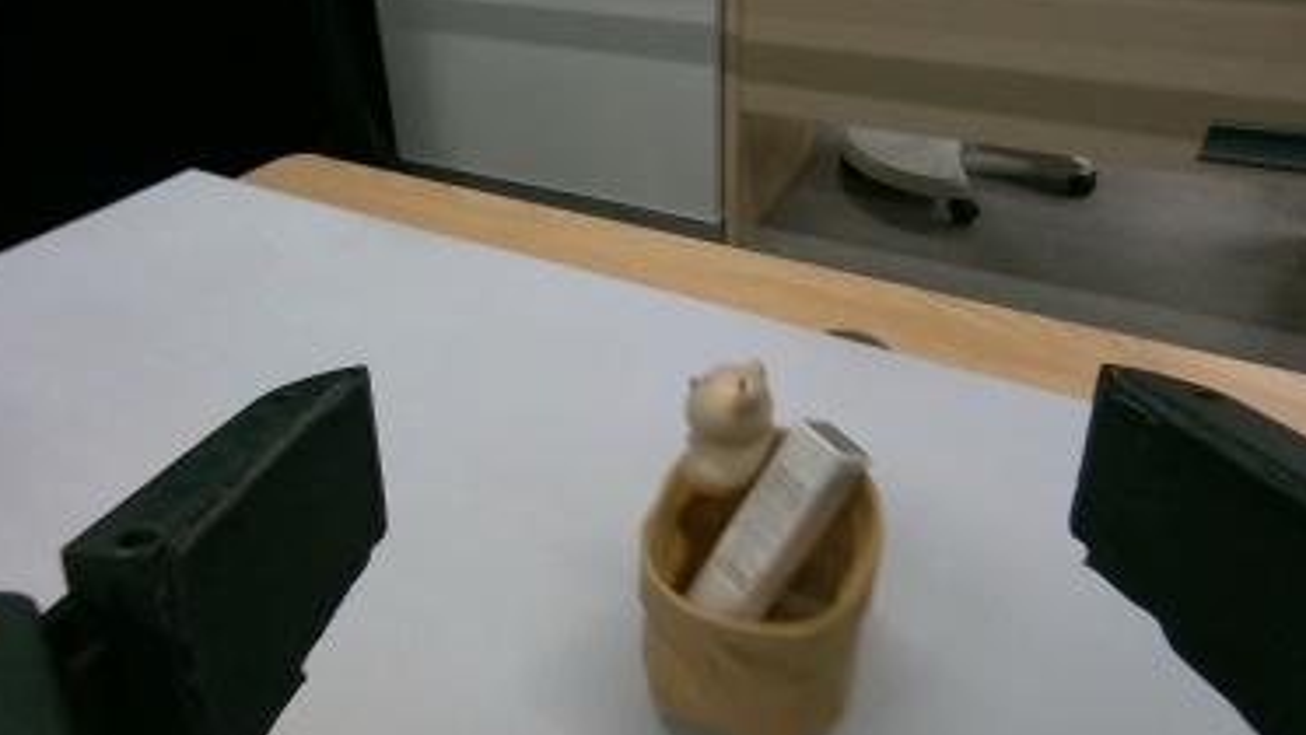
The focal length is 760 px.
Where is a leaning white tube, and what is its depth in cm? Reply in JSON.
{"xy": [779, 519], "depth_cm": 22.1}
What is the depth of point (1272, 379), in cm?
39.2
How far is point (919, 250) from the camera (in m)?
1.64
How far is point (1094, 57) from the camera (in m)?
1.16
